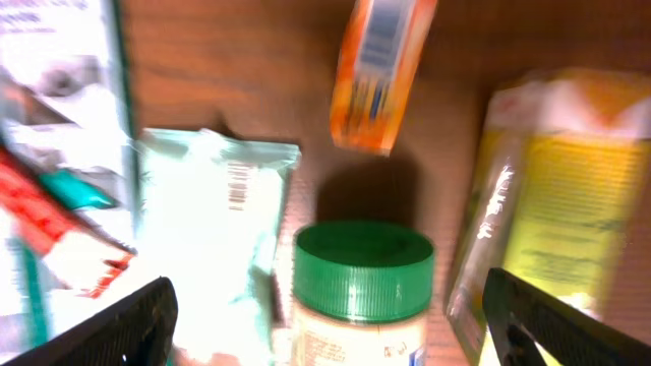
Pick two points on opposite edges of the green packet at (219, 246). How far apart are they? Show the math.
Actual span ≈ 7.0 cm
Edge pixels: (138, 236), (274, 254)
Span in the image = sqrt((274 - 138)^2 + (254 - 236)^2) = 137 px
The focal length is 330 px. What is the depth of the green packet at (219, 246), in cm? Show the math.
Depth = focal length * actual span / span in the image = 330 * 7.0 / 137 = 16.9 cm
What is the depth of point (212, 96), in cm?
17.9
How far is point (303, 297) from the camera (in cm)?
13.6
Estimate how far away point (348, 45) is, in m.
0.13
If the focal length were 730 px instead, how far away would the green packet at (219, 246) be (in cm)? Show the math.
Depth = focal length * actual span / span in the image = 730 * 7.0 / 137 = 37.3 cm
